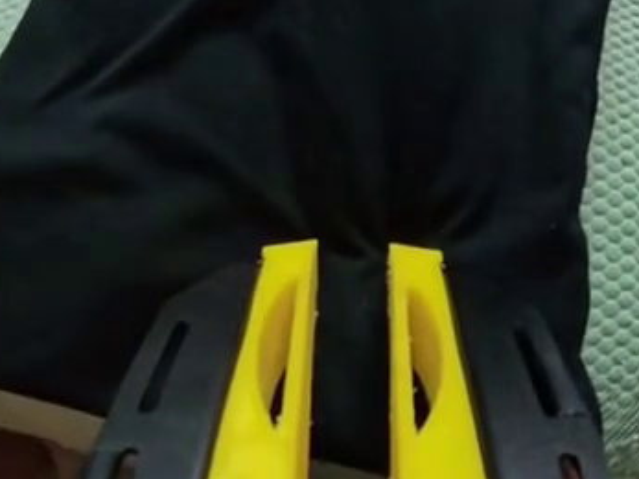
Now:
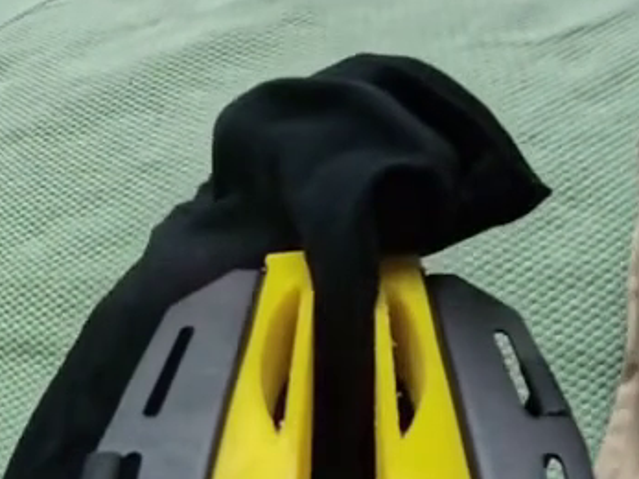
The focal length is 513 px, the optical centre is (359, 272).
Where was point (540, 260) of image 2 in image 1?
out of view
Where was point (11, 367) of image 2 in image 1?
out of view
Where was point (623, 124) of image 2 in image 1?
out of view
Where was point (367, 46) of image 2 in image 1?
out of view
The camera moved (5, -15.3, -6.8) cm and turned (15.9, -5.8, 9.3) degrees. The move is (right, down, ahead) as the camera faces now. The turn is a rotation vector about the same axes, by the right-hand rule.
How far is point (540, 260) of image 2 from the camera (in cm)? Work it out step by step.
Match in image 1: out of view, so can't triangulate
Depth ≈ 32.0 cm
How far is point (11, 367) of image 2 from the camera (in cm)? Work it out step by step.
Match in image 1: out of view, so can't triangulate
Depth ≈ 33.2 cm
